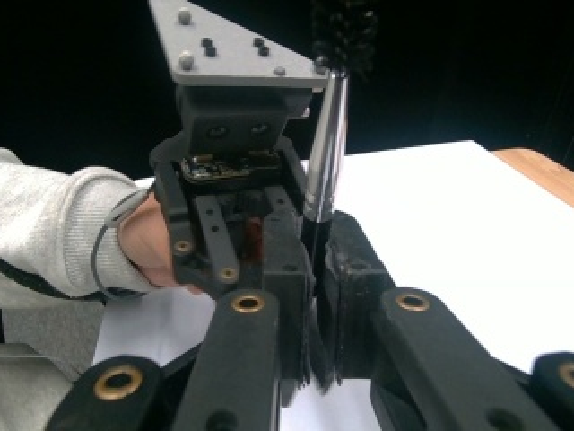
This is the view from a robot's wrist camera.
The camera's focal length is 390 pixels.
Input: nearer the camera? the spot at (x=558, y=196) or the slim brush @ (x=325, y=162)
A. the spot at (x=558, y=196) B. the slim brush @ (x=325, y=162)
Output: B.
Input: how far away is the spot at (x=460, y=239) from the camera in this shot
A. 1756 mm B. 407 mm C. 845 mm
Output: B.
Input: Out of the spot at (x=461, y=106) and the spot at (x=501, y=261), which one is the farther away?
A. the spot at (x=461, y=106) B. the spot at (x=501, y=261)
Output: A.
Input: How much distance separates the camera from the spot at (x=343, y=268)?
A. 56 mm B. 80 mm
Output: B.
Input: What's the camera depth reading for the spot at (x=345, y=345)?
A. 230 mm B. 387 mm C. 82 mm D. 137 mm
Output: C.
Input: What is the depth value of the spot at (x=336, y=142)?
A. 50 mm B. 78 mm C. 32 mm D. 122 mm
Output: B.
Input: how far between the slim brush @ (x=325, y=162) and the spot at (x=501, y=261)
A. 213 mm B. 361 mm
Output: B.
